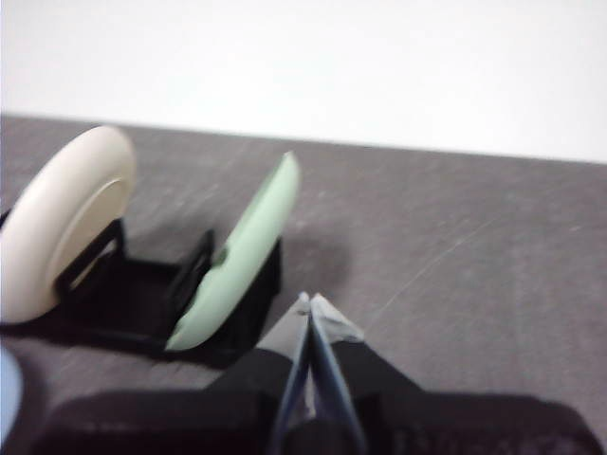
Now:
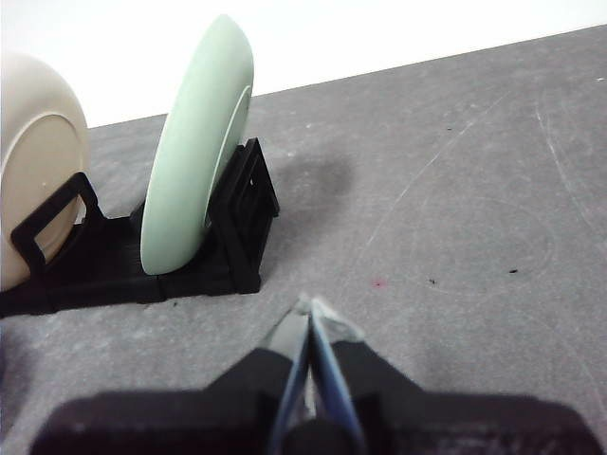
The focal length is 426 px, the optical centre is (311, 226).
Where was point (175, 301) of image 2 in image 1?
[180, 366]
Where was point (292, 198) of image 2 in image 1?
[294, 277]
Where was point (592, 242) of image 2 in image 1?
hidden
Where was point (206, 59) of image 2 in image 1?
[265, 210]
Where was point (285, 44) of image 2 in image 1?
[316, 102]
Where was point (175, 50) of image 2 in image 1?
[213, 80]
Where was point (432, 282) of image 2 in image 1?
hidden
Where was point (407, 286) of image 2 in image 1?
hidden
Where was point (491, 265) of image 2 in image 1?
hidden
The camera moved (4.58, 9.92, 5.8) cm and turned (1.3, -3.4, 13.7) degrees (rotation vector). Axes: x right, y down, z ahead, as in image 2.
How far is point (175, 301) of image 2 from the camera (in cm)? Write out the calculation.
Same point in image 1: (180, 366)
Lens distortion: small
Without the rotation = (180, 366) rotated by (-1.3, 3.4, -13.7) degrees = (244, 399)
Shift in y = 399 − 301 = 98 px
Pixels from centre = 399 − 226 = 173 px
Depth = (focal length × move down − pixels from centre × move ahead) / shift = (426 × 9.92 − 173 × 5.8) / 98 = (4225.92 − 1003.4) / 98 = 3222.52 / 98 = 32.9 cm
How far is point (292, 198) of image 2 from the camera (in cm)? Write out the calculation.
Same point in image 1: (294, 277)
Lens distortion: small
Without the rotation = (294, 277) rotated by (-1.3, 3.4, -13.7) degrees = (333, 286)
Shift in y = 286 − 198 = 88 px
Pixels from centre = 286 − 226 = 60 px
Depth = (focal length × move down − pixels from centre × move ahead) / shift = (426 × 9.92 − 60 × 5.8) / 88 = (4225.92 − 348) / 88 = 3877.92 / 88 = 44.1 cm
